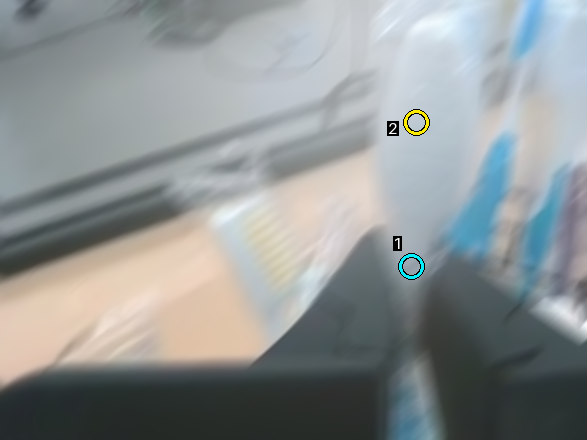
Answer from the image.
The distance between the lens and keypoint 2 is 3.2in.
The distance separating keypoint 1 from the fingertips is 0.9in.
